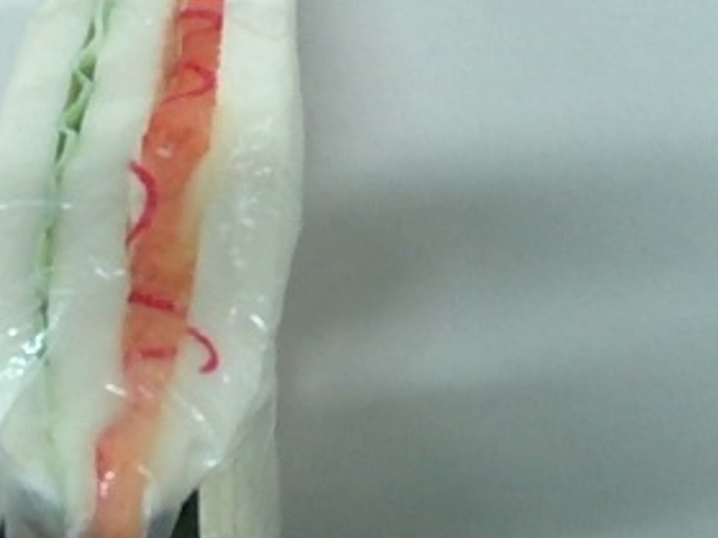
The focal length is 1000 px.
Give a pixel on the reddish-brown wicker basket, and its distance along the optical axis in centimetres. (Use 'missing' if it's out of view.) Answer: missing
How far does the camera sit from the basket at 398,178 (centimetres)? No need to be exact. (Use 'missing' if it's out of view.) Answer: missing
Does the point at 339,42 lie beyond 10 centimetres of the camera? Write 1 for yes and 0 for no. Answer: 1
